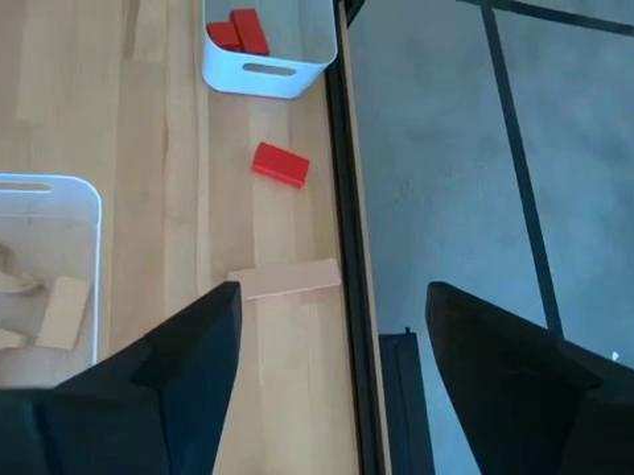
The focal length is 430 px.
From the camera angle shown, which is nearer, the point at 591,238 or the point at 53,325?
the point at 53,325

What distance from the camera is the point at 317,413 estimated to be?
0.440 metres

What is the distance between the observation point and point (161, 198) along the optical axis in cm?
43.1

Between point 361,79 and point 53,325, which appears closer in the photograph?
point 53,325

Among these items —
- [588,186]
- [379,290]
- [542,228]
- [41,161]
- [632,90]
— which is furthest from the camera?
[632,90]

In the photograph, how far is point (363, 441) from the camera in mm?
444

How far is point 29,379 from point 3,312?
63 mm

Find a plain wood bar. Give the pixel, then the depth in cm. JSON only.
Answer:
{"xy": [285, 279], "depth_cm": 45.9}

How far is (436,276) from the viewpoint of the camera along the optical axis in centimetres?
147.4

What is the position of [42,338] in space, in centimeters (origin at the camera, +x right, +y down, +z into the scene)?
(-23.4, 8.6, 34.8)

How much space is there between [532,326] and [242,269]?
38.4 centimetres

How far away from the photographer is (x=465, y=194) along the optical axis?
5.252ft

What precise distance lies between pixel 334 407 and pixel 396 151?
1.211m

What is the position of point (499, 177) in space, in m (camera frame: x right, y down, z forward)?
(0.692, -0.229, 1.682)

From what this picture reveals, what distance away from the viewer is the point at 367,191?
144.6 cm

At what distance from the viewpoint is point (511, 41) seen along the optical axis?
188.5cm

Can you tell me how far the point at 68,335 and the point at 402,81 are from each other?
1515 mm

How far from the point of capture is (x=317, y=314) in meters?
0.465
